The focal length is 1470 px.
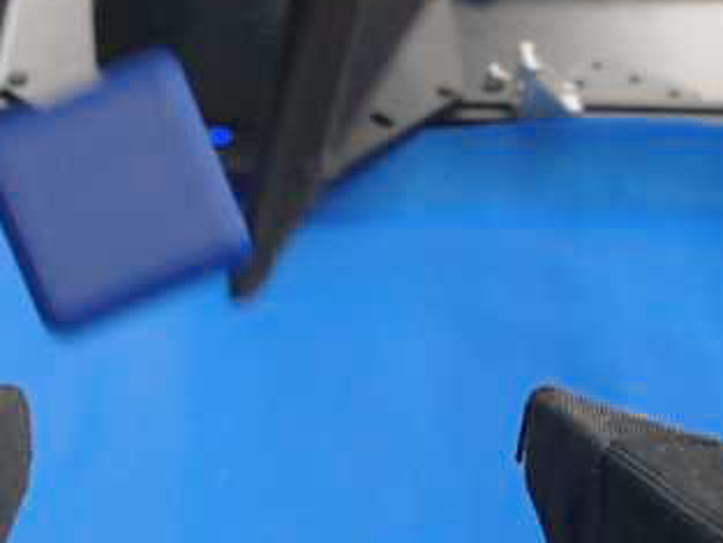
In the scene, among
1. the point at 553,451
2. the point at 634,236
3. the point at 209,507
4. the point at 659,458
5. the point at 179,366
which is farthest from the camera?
the point at 634,236

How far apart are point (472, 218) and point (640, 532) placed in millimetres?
493

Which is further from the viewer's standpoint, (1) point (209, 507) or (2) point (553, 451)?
(1) point (209, 507)

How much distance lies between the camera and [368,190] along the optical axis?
2.031 feet

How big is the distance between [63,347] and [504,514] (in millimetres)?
174

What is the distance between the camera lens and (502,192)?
24.64 inches

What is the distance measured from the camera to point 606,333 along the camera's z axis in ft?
1.88

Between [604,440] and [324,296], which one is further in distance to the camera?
[324,296]

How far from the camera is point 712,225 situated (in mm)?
628

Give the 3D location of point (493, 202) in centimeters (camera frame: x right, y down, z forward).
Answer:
(5.5, -2.9, 62.3)

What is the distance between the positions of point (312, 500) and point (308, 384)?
2.15 inches

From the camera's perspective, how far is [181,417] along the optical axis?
523 millimetres

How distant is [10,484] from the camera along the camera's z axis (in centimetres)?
15.6

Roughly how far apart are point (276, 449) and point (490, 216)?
0.521ft

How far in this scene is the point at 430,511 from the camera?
501 millimetres

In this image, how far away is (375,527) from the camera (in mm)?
493

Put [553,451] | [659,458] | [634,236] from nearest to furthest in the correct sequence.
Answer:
1. [659,458]
2. [553,451]
3. [634,236]

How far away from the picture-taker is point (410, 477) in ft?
1.68

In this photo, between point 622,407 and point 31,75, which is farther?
point 31,75

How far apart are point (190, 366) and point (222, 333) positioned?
0.02 m

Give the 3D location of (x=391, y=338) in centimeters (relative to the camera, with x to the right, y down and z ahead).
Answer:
(1.1, 2.6, 56.2)

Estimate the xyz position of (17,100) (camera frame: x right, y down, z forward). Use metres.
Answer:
(-0.146, -0.073, 0.621)

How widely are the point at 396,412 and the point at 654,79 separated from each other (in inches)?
9.98
